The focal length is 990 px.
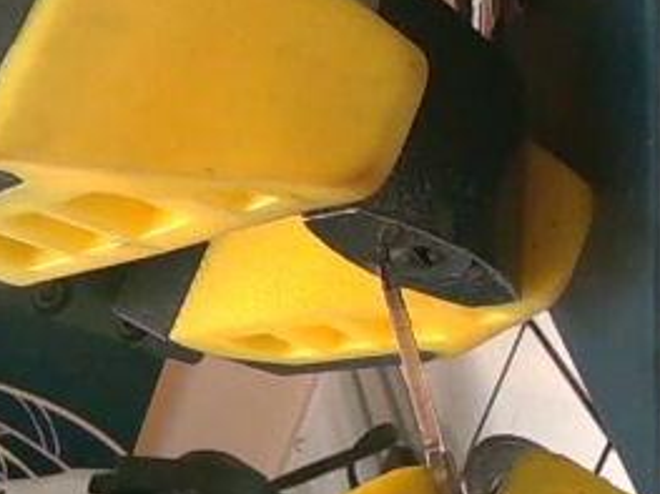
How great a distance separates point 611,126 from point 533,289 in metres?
0.02

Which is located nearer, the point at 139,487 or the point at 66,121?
the point at 66,121

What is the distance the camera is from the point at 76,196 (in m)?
0.10

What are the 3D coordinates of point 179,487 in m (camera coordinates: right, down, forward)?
(-0.060, 0.097, 0.425)

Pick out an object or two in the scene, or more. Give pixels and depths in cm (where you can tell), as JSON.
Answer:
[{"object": "key", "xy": [420, 387]}, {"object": "padlock", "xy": [447, 139], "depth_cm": 9.7}]

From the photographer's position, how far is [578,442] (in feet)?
1.24

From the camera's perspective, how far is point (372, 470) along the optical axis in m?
0.53

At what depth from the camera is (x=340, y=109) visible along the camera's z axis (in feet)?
0.29

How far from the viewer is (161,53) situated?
0.09 meters

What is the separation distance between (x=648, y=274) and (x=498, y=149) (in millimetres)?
21

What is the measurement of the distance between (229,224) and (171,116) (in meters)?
0.01

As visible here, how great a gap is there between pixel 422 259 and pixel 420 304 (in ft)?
0.07

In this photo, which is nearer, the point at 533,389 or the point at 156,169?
the point at 156,169

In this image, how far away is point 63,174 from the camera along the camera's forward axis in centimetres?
9.2

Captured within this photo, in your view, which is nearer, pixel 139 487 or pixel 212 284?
pixel 212 284

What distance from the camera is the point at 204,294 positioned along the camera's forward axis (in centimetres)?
14.4

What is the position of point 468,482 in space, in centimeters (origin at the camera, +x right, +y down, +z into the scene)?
(1.2, 2.0, 8.7)

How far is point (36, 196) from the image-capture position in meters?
0.10
